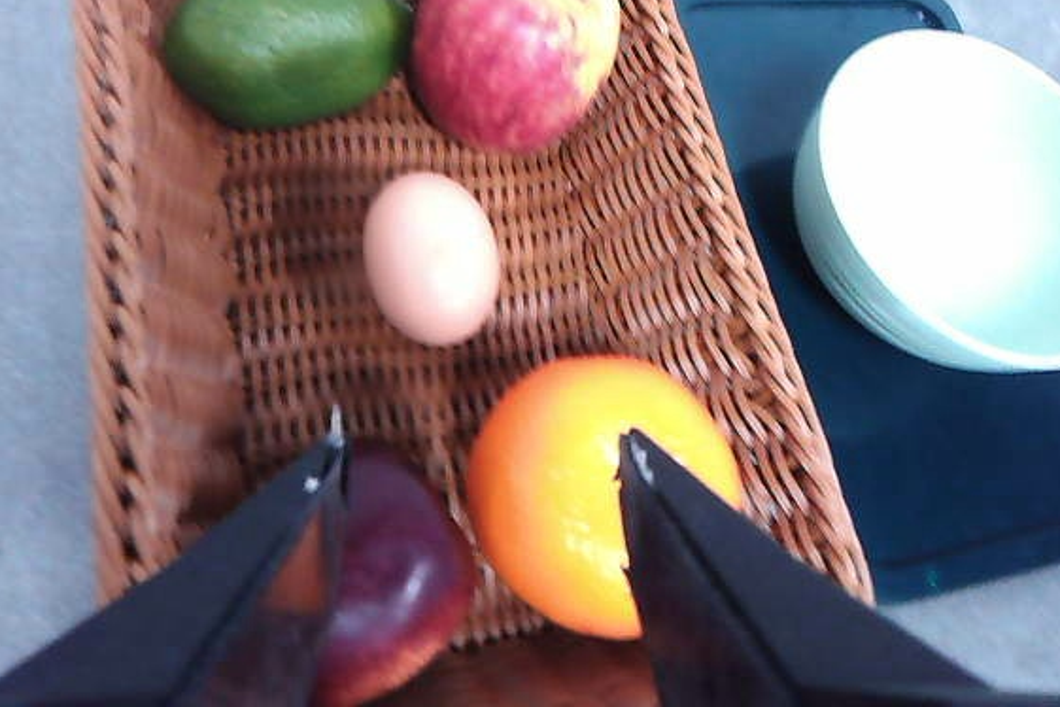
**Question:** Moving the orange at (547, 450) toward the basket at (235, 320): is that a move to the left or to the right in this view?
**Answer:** left

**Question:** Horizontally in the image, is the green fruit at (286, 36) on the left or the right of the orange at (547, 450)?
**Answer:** left

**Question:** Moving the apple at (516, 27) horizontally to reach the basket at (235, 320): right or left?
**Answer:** left

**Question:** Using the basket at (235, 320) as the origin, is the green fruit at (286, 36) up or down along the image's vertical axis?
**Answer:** up

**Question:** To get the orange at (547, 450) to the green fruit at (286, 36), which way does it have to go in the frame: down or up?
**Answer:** up

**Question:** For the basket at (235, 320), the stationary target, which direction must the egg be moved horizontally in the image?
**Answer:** left

